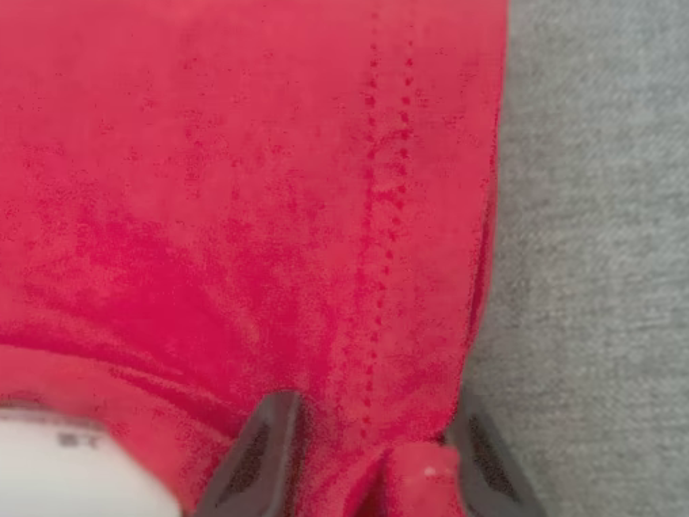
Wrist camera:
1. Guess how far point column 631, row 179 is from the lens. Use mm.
I'd estimate 101 mm.
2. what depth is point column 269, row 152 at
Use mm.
About 112 mm.
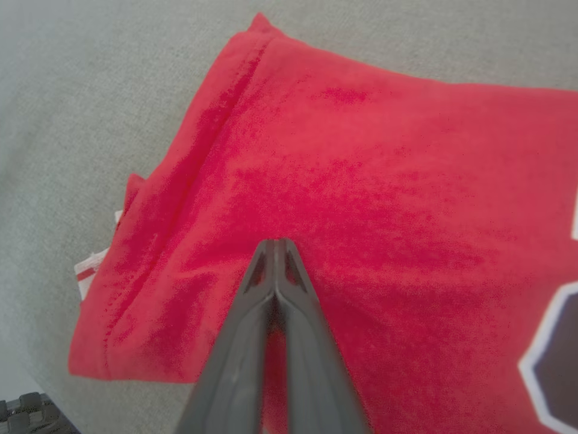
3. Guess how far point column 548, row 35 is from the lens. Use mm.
I'd estimate 161 mm.
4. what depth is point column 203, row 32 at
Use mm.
About 228 mm.
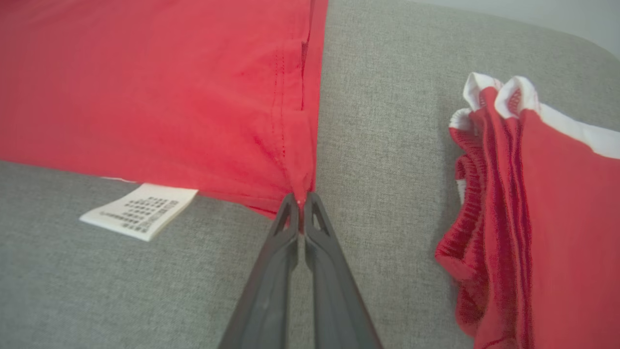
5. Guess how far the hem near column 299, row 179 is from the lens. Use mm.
I'd estimate 121 mm.
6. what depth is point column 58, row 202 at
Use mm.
About 129 mm.
